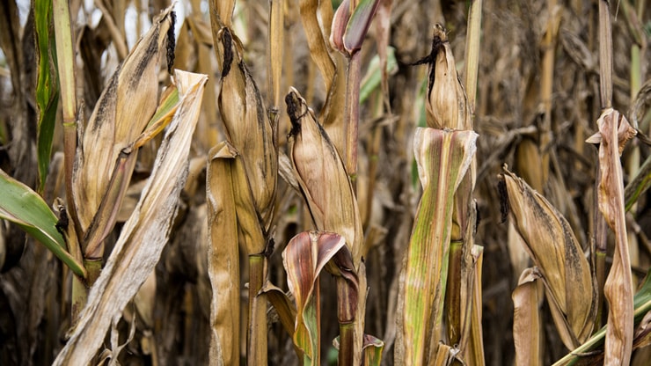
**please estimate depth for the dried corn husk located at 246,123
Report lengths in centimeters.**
Approx. 91.0 centimeters

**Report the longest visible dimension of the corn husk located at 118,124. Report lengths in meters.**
Approx. 0.261 meters

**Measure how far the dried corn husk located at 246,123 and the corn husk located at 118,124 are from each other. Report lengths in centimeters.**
Approx. 12.8 centimeters

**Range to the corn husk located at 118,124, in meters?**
Approx. 0.901 meters

